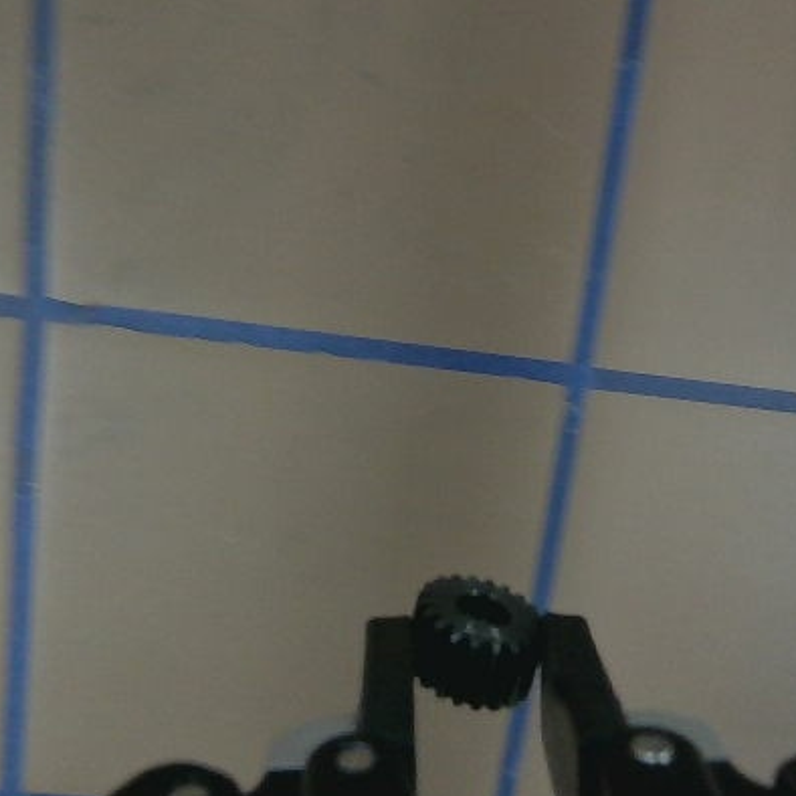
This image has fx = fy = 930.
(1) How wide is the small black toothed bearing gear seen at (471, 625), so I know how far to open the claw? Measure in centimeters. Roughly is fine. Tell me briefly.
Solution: Width-wise, the small black toothed bearing gear seen at (471, 625) comes in at 2 cm.
